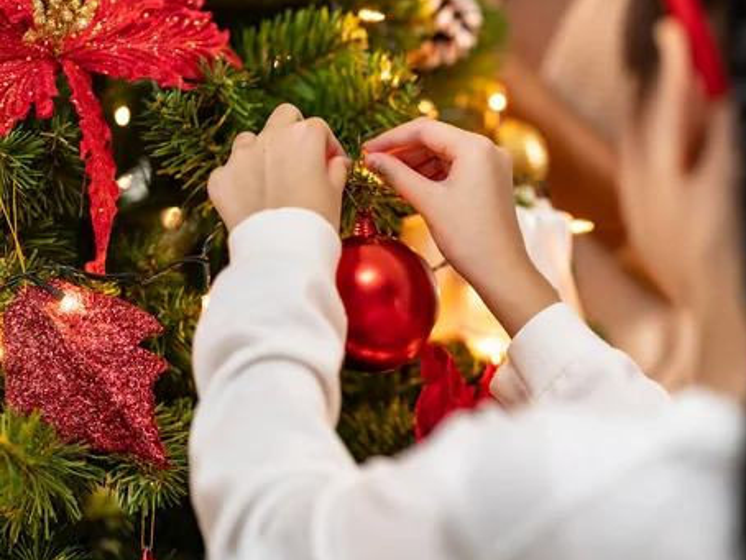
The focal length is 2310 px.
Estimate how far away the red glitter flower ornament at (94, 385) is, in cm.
122.7
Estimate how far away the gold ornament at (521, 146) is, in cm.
161.8
